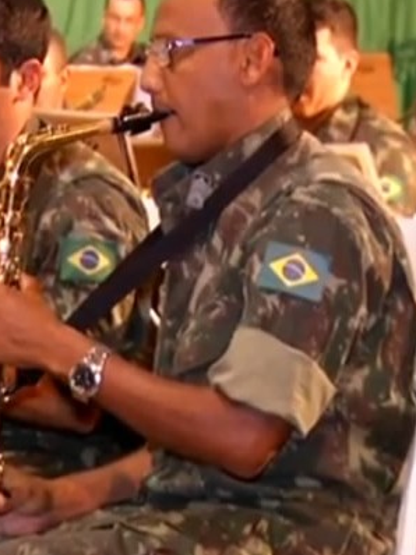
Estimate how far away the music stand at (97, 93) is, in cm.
632.0
